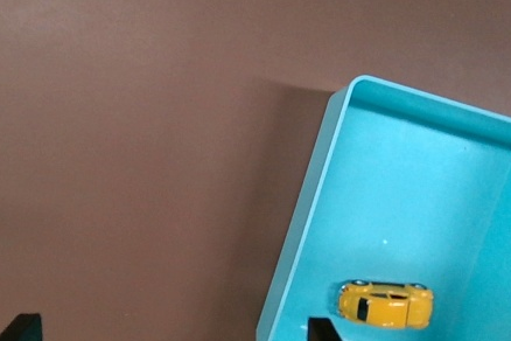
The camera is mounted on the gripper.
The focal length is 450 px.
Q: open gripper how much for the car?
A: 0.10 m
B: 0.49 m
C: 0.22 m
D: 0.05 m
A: D
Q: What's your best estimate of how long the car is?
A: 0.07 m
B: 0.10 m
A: B
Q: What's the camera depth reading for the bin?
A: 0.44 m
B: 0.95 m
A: A
